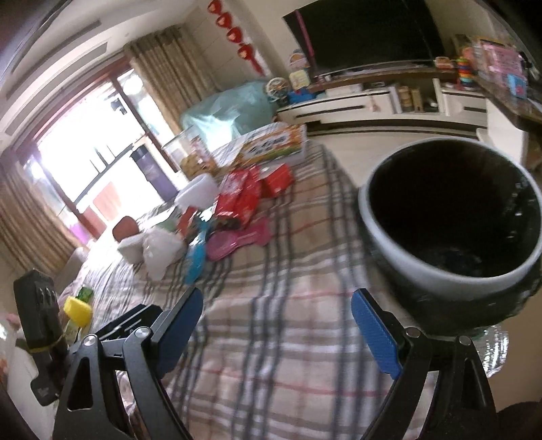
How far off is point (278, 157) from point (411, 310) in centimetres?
31.0

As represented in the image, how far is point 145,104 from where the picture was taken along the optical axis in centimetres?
211.2

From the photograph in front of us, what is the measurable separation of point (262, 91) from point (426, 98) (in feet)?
5.246

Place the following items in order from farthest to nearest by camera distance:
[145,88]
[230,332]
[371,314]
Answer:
[145,88], [230,332], [371,314]

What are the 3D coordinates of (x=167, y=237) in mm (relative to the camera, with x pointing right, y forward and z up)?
(-166, 295, -7)

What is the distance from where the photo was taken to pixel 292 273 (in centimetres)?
19.5

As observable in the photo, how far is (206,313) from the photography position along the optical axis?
20.0 centimetres

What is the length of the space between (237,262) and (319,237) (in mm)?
103

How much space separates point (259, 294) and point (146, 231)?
0.218 m

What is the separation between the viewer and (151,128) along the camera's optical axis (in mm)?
2159

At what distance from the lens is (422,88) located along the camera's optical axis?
1003 millimetres

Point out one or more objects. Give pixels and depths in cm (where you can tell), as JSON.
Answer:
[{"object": "book", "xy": [271, 142], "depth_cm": 42.8}, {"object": "yellow-capped bottle", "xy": [78, 311]}, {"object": "bin", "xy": [454, 217]}, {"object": "blue wrapper", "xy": [196, 257], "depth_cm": 25.1}]

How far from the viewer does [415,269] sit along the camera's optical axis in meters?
0.116

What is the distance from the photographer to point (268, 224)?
0.808 ft

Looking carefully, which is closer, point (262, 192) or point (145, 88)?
point (262, 192)

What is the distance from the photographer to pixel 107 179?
2620 millimetres

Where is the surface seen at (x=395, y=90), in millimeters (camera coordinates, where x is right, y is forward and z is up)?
(899, 1088, 1056)

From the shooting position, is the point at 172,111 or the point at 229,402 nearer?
the point at 229,402
